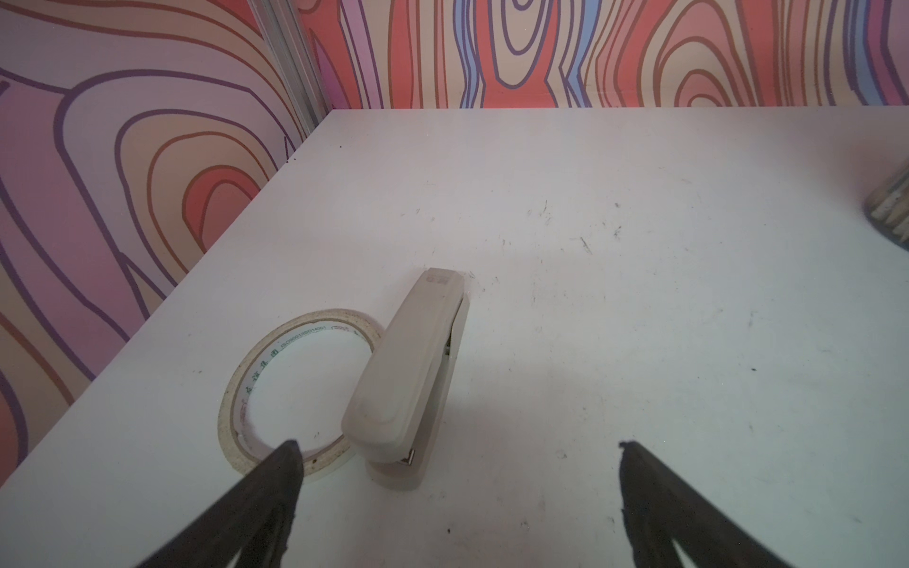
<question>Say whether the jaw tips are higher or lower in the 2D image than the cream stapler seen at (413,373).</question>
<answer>Lower</answer>
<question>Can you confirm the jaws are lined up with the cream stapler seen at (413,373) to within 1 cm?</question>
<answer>No</answer>
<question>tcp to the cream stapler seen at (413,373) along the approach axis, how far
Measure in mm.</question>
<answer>~45 mm</answer>
